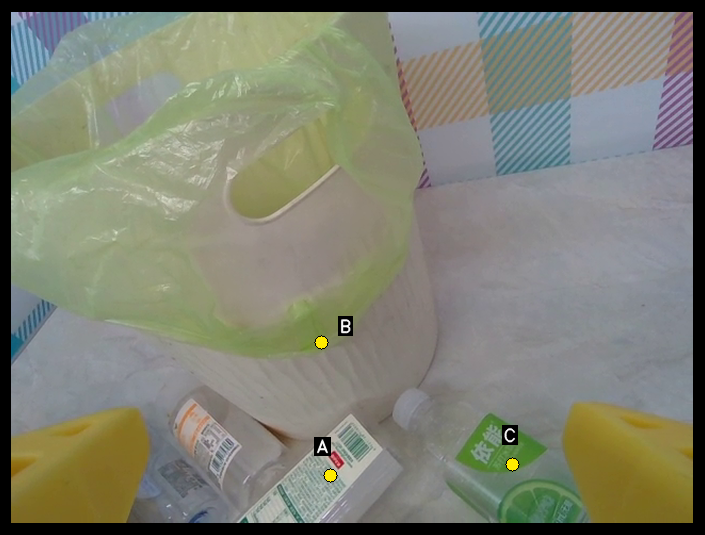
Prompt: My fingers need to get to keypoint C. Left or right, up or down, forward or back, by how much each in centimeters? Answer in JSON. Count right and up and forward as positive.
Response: {"right_cm": 10.1, "up_cm": -15.1, "forward_cm": 11.1}

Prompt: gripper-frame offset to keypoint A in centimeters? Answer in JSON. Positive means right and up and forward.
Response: {"right_cm": -1.3, "up_cm": -17.9, "forward_cm": 12.4}

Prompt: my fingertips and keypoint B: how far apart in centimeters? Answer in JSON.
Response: {"result_cm": 15.4}

